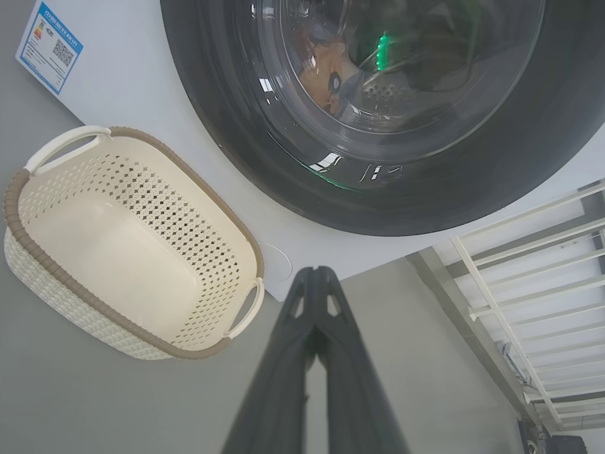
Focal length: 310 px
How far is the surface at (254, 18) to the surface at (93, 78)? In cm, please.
24.2 centimetres

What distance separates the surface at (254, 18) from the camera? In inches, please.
12.9 inches

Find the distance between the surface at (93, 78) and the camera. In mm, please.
410 millimetres

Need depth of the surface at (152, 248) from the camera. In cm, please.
49.8 centimetres

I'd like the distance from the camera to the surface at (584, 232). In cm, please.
117.5 centimetres

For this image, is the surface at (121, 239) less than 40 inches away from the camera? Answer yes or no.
yes

